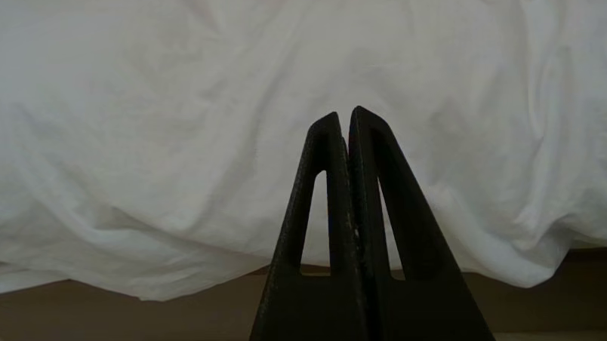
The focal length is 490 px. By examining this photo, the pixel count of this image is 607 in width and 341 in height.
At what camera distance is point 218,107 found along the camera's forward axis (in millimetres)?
432

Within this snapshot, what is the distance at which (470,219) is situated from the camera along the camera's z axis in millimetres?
429

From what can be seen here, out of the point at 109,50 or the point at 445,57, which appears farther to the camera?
the point at 109,50

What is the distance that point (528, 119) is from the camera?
1.324ft

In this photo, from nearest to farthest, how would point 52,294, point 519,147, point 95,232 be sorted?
1. point 519,147
2. point 95,232
3. point 52,294

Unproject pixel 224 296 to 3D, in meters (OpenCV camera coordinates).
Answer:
(-0.125, 0.200, 0.789)

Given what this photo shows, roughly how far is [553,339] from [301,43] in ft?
2.284

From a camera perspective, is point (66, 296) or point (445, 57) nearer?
point (445, 57)

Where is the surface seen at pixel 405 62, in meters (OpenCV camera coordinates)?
(0.086, -0.091, 0.408)

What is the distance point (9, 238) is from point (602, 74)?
0.555m

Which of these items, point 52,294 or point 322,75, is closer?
point 322,75

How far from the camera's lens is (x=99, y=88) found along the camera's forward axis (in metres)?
0.432

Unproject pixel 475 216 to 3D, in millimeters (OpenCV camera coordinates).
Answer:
(150, 40, 428)

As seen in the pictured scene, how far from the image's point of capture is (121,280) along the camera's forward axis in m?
0.496

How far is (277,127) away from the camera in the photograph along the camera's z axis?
0.415m

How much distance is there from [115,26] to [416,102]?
29.0 centimetres

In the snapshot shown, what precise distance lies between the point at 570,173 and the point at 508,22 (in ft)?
0.457

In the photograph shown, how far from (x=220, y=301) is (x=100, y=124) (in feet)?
1.487

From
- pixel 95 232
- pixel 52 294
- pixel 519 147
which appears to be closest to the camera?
pixel 519 147

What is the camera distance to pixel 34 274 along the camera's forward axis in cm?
58.9

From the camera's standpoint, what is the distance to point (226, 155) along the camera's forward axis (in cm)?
42.0

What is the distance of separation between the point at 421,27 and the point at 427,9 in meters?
0.021

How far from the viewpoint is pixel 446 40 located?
0.412 meters
